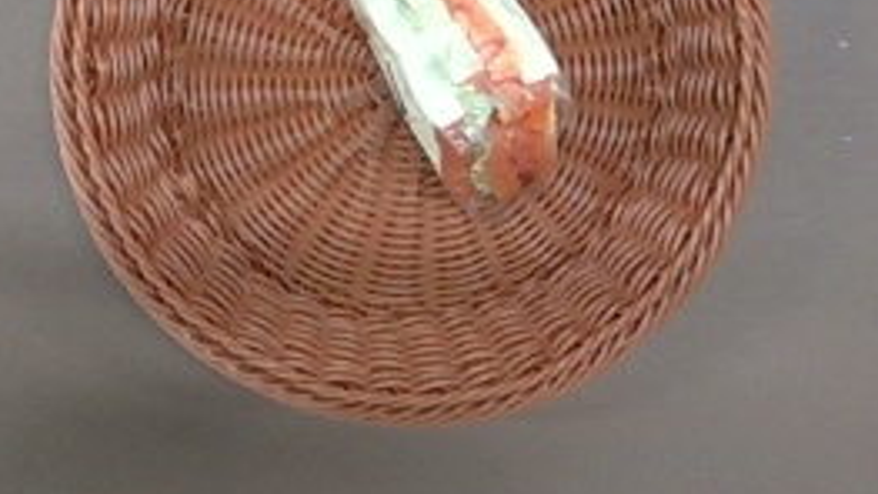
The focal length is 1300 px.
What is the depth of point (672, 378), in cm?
60.6
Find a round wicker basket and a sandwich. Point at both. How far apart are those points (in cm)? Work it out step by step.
Round wicker basket: at (178, 155), depth ≈ 57.5 cm
Sandwich: at (442, 21), depth ≈ 47.0 cm
Offset in the image plane ≈ 11.8 cm
Depth offset = 57.5 − 47.0 = 10.5 cm
Distance = √(offset in the image plane² + depth offset²) = √(11.8² + 10.5²) = 15.8 cm
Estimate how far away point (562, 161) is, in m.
0.566
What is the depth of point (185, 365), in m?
0.607
